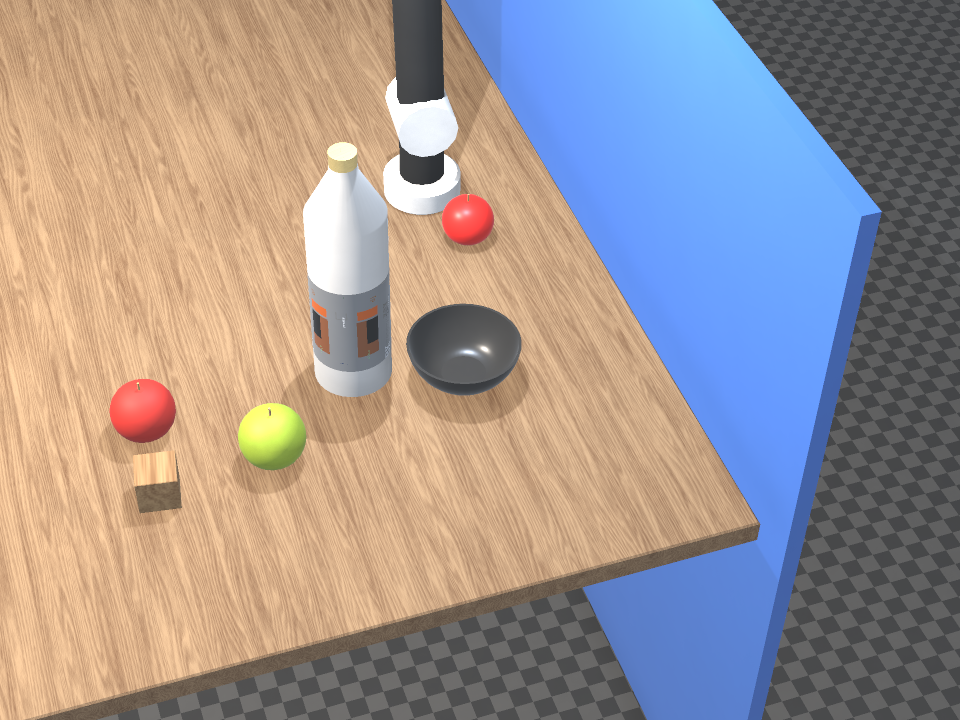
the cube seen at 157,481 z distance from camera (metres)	1.74
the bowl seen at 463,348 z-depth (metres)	1.94
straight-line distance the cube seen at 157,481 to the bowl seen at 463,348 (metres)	0.40
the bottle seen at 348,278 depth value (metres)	1.77
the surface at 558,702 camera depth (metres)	2.44
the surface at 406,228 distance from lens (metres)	2.10
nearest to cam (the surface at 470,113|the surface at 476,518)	surface at 476,518
